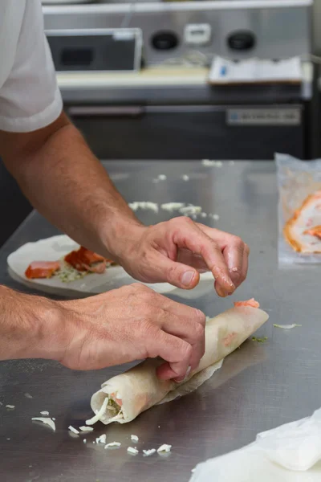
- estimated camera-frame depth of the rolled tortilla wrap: 1.0 m
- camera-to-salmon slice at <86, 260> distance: 1.3 m
